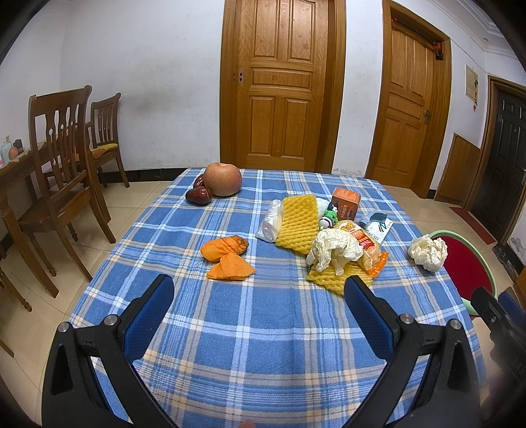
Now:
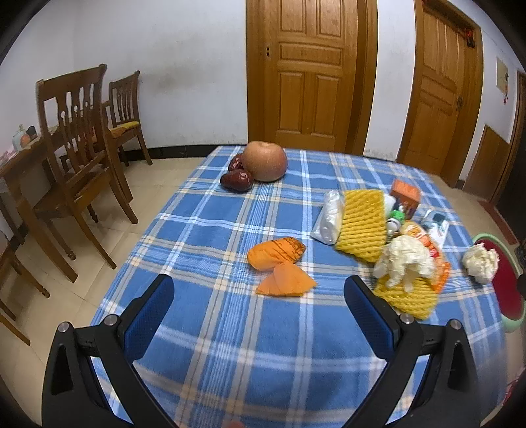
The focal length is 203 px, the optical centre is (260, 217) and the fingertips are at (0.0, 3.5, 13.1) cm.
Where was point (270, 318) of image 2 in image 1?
[217, 296]
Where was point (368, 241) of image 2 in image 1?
[302, 237]
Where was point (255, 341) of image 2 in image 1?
[204, 313]
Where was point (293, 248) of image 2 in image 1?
[236, 243]
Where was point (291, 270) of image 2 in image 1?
[234, 259]
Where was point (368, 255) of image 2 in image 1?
[303, 248]
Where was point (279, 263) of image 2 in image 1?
[224, 254]
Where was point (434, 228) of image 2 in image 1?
[373, 225]
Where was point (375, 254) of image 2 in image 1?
[308, 246]
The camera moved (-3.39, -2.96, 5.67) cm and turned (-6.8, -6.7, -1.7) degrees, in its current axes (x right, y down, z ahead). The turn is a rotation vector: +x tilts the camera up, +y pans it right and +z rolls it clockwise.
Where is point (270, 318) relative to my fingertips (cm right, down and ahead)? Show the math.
Same point in image 1: (217, 296)
Lens distortion: small
Corrected for the turn = (217, 296) rotated by (6.8, 6.7, 1.7) degrees = (241, 267)
Shift in y = 267 - 318 = -51 px
Pixels from centre = 267 - 217 = 50 px
Depth = (focal length * move down - pixels from centre * move ahead) / shift = (203 * (-2.96) - 50 * 5.67) / (-51) = (-600.88 - 283.5) / (-51) = -884.38 / (-51) = 17.3 cm
Right of the camera ≈ 1.0 cm
Down from the camera ≈ 9.4 cm
Offset = (right, down, depth) - fingertips = (1.0, 9.4, 17.3) - (0.0, 3.5, 13.1) = (1.0, 5.9, 4.2) cm
Between the fingers? no
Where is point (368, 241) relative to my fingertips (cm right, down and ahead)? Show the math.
Same point in image 1: (302, 237)
Lens distortion: too large to triangulate
Estimated depth ≈ 20.2 cm
Right of the camera ≈ 12.0 cm
Down from the camera ≈ 2.6 cm
Offset = (right, down, depth) - fingertips = (12.0, 2.6, 20.2) - (0.0, 3.5, 13.1) = (12.0, -0.9, 7.1) cm
Between the fingers? no
